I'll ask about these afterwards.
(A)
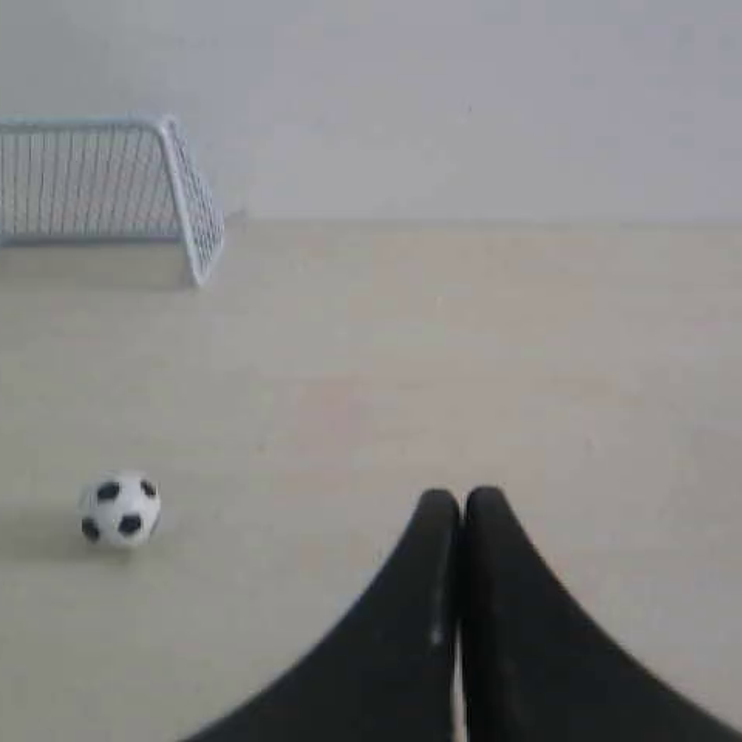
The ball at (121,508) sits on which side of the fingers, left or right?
left
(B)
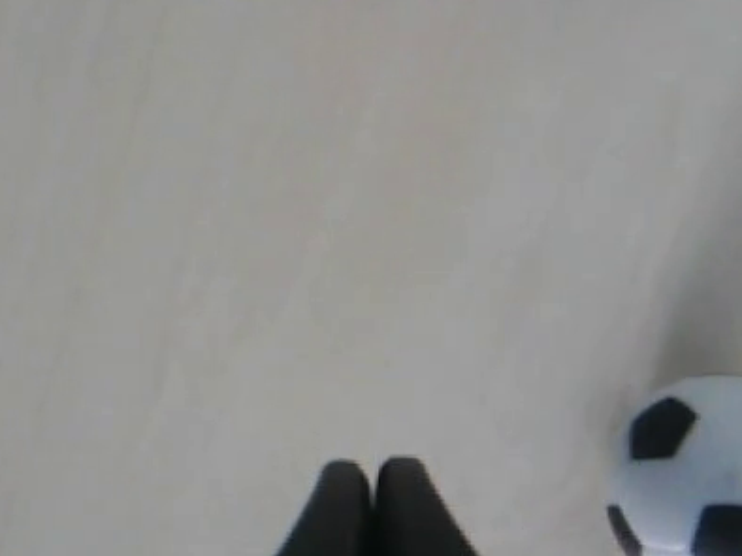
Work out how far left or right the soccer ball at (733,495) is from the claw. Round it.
2 inches right
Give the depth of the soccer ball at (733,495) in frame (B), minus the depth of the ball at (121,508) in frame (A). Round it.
-9 inches
